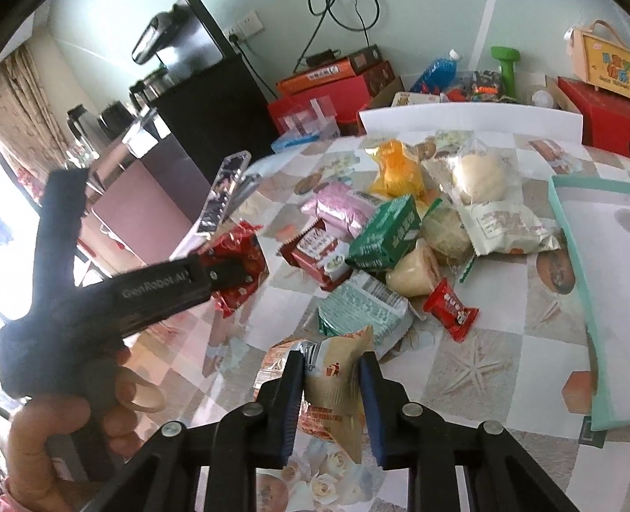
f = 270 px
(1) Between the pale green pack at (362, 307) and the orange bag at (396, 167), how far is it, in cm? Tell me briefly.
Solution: Roughly 15.9 cm.
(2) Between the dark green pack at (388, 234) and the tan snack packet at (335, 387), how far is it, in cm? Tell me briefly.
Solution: Roughly 12.2 cm.
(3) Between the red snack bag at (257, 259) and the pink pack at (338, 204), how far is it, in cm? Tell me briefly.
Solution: Roughly 12.1 cm.
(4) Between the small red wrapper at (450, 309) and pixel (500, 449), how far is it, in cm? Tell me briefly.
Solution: Roughly 12.9 cm.
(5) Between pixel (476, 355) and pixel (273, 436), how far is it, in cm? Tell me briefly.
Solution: Roughly 15.0 cm.
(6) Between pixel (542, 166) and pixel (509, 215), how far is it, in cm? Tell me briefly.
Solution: Roughly 14.3 cm.
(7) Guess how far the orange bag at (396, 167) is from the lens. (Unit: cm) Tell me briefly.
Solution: The orange bag at (396, 167) sits about 26.2 cm away.
